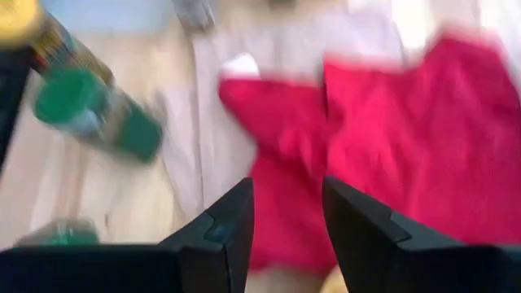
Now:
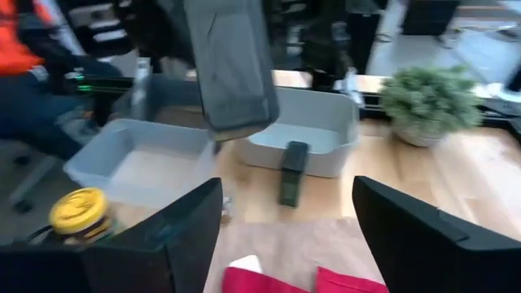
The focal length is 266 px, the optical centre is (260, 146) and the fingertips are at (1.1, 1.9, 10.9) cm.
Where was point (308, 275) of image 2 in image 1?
[312, 66]
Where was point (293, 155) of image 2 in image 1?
out of view
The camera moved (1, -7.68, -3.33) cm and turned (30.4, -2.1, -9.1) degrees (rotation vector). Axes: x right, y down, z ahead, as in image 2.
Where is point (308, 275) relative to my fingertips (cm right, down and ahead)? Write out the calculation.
In image 1: (312, 66)
Lens distortion: small
With the camera's turn undone = (312, 66) rotated by (-30.4, 2.1, 9.1) degrees = (323, 220)
Disparity in y = 220 - 275 = -55 px
Pixels from centre = 220 - 146 = 74 px
Depth = (focal length * move down - pixels from centre * move ahead) / disparity = (266 * (-7.68) - 74 * (-3.33)) / (-55) = (-2042.88 - (-246.42)) / (-55) = -1796.46 / (-55) = 32.7 cm
Right of the camera = (x - centre x) * depth / focal length = (308 - 260) * 32.7 / 266 = 5.9 cm
Down from the camera = (y - centre y) * depth / focal length = (275 - 146) * 32.7 / 266 = 15.9 cm
Offset = (right, down, depth) - fingertips = (5.9, 15.9, 32.7) - (1.1, 1.9, 10.9) = (4.8, 14.0, 21.8) cm
Between the fingers? no
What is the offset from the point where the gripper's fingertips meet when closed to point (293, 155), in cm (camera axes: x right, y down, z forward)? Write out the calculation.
In image 1: out of view, so can't triangulate
Depth ≈ 37.0 cm
Right of the camera = (x - centre x) * depth / focal length = (293 - 260) * 37.0 / 266 = 4.6 cm
Down from the camera = (y - centre y) * depth / focal length = (155 - 146) * 37.0 / 266 = 1.3 cm
Offset = (right, down, depth) - fingertips = (4.6, 1.3, 37.0) - (1.1, 1.9, 10.9) = (3.5, -0.6, 26.1) cm
Between the fingers? no
